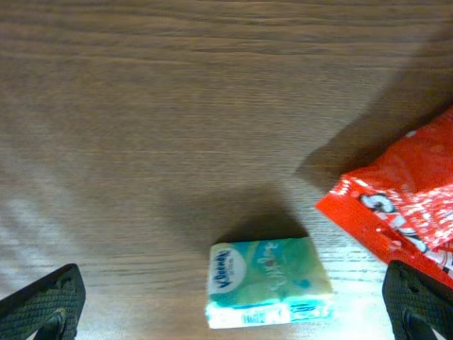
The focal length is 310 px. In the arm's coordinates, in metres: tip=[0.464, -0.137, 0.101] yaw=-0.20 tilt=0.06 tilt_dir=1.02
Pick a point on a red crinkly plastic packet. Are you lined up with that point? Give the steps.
Red crinkly plastic packet: pixel (449, 182)
Where the gripper would land: (231, 157)
Error right in the image ≈ 0.115 m
Error up in the image ≈ 0.000 m
Image right, in the arm's axes = (cos(yaw), sin(yaw)) = (cos(-0.20), sin(-0.20)) = (0.980, -0.199)
Image up, in the arm's axes = (-sin(yaw), cos(yaw)) = (0.199, 0.980)
Move = error right × image right + error up × image up = 0.115 × (0.980, -0.199) + 0.000 × (0.199, 0.980) = (0.113, -0.023) m
Goal = tip + move = (0.464, -0.137) + (0.113, -0.023) = (0.577, -0.160) m
Length of the move = √(0.113² + (-0.023)²) = 0.115 m
Lined up (within 0.02 m)? 0.115 ≥ 0.02, so no
